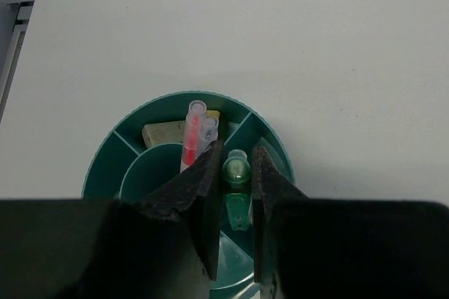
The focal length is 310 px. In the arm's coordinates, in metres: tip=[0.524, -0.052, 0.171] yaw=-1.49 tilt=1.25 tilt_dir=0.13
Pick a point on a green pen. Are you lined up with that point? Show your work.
Green pen: pixel (235, 193)
Where the gripper would land, going straight down: (264, 191)
Offset right in the picture: about 0.003 m
Offset up in the picture: about -0.022 m
Picture right, in the arm's axes = (cos(yaw), sin(yaw)) = (cos(-1.49), sin(-1.49)) = (0.081, -0.997)
Picture up, in the arm's axes = (-sin(yaw), cos(yaw)) = (0.997, 0.081)
Move = offset right * picture right + offset up * picture up = 0.003 * (0.081, -0.997) + (-0.022) * (0.997, 0.081) = (-0.022, -0.005) m
Goal = tip + move = (0.524, -0.052) + (-0.022, -0.005) = (0.502, -0.057) m
Length of the move = sqrt((-0.022)^2 + (-0.005)^2) = 0.023 m
Lined up (within 0.02 m)? 0.023 >= 0.02, so no
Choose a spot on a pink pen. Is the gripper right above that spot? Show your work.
Pink pen: pixel (191, 138)
Where the gripper would land, going straight down: (264, 191)
Offset right in the picture: about -0.024 m
Offset up in the picture: about 0.008 m
Picture right, in the arm's axes = (cos(yaw), sin(yaw)) = (cos(-1.49), sin(-1.49)) = (0.081, -0.997)
Picture up, in the arm's axes = (-sin(yaw), cos(yaw)) = (0.997, 0.081)
Move = offset right * picture right + offset up * picture up = -0.024 * (0.081, -0.997) + 0.008 * (0.997, 0.081) = (0.006, 0.025) m
Goal = tip + move = (0.524, -0.052) + (0.006, 0.025) = (0.530, -0.027) m
Length of the move = sqrt(0.006^2 + 0.025^2) = 0.026 m
Lined up (within 0.02 m)? 0.026 >= 0.02, so no
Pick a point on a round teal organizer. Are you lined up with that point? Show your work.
Round teal organizer: pixel (110, 142)
Where the gripper would land, going straight down: (264, 191)
Offset right in the picture: about -0.105 m
Offset up in the picture: about 0.024 m
Picture right, in the arm's axes = (cos(yaw), sin(yaw)) = (cos(-1.49), sin(-1.49)) = (0.081, -0.997)
Picture up, in the arm's axes = (-sin(yaw), cos(yaw)) = (0.997, 0.081)
Move = offset right * picture right + offset up * picture up = -0.105 * (0.081, -0.997) + 0.024 * (0.997, 0.081) = (0.015, 0.107) m
Goal = tip + move = (0.524, -0.052) + (0.015, 0.107) = (0.539, 0.055) m
Length of the move = sqrt(0.015^2 + 0.107^2) = 0.108 m
Lined up (within 0.02 m)? 0.108 >= 0.02, so no
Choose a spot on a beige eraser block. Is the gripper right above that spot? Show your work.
Beige eraser block: pixel (163, 135)
Where the gripper would land, going straight down: (264, 191)
Offset right in the picture: about -0.076 m
Offset up in the picture: about 0.037 m
Picture right, in the arm's axes = (cos(yaw), sin(yaw)) = (cos(-1.49), sin(-1.49)) = (0.081, -0.997)
Picture up, in the arm's axes = (-sin(yaw), cos(yaw)) = (0.997, 0.081)
Move = offset right * picture right + offset up * picture up = -0.076 * (0.081, -0.997) + 0.037 * (0.997, 0.081) = (0.031, 0.079) m
Goal = tip + move = (0.524, -0.052) + (0.031, 0.079) = (0.555, 0.027) m
Length of the move = sqrt(0.031^2 + 0.079^2) = 0.085 m
Lined up (within 0.02 m)? 0.085 >= 0.02, so no
